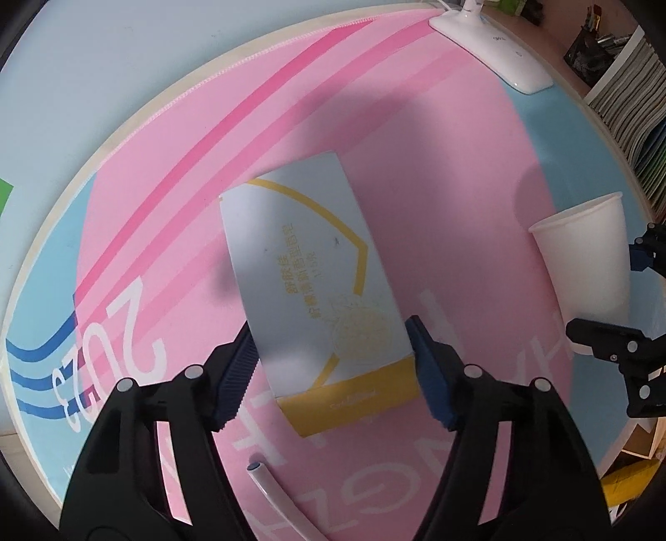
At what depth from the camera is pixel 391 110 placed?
0.516 feet

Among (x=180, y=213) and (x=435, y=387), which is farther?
(x=180, y=213)

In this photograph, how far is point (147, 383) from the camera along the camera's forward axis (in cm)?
12.4

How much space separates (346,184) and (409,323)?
0.216 ft

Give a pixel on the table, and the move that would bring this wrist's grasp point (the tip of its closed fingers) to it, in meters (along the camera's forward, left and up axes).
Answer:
(187, 229), offset (0.014, 0.093, 0.055)

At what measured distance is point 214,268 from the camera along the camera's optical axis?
13.9 centimetres

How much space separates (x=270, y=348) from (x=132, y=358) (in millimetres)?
124

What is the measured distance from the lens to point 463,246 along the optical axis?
13.6 centimetres

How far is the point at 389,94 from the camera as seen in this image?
0.528 feet

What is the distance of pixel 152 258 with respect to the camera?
0.464 ft

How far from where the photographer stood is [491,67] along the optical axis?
0.553 ft

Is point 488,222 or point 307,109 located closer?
point 488,222

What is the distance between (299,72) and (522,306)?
9.37 inches

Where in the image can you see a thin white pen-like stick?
(279,495)

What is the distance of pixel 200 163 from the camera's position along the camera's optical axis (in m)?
0.154

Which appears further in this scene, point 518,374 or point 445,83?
point 445,83

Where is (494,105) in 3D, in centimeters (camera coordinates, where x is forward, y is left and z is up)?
(16.0, -13.9, 13.4)

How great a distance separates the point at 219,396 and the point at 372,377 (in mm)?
57

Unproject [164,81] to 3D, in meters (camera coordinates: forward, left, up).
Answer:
(0.176, 0.179, 0.189)
